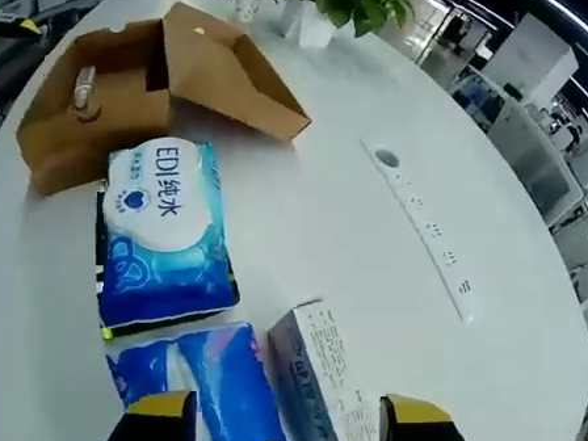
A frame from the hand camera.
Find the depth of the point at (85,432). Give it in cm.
11.3 cm
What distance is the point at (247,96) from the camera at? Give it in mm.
240 mm
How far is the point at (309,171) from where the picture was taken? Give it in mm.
324 mm
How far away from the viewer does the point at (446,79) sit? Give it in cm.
410.7 cm
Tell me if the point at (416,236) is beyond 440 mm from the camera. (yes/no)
no
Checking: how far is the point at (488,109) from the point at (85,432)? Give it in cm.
486.7 cm
